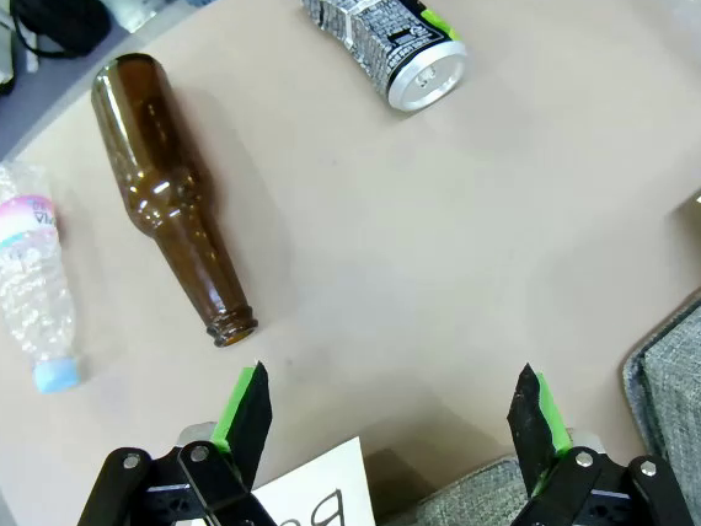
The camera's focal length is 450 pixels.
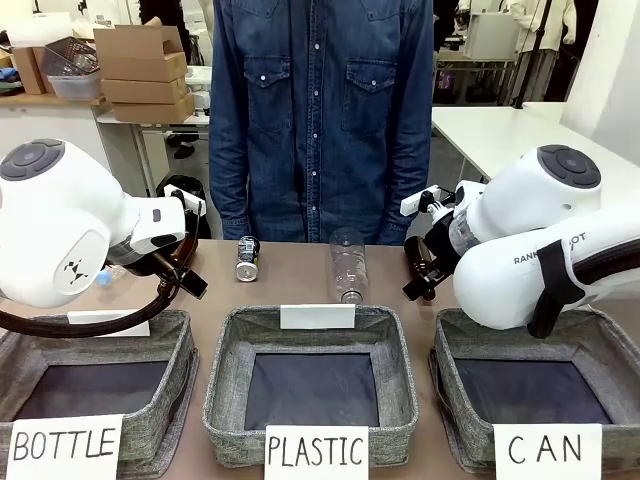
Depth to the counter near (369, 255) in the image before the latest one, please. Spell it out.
ten inches
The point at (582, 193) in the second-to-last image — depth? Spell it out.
nine inches
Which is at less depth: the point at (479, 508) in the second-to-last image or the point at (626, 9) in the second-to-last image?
the point at (479, 508) in the second-to-last image
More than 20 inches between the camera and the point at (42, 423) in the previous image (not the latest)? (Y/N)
N
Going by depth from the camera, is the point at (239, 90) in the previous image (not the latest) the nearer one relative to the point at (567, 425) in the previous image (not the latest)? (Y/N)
N
